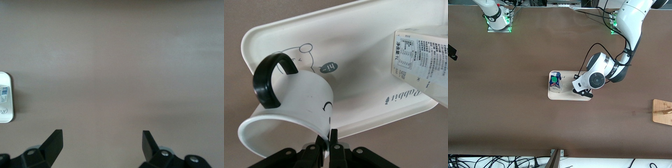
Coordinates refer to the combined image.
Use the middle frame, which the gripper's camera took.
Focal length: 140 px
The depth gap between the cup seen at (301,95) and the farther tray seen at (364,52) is 3 inches.
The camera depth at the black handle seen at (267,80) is 4 inches.
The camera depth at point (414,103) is 11 inches.
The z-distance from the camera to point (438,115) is 12 inches.
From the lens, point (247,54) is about 7 inches away.
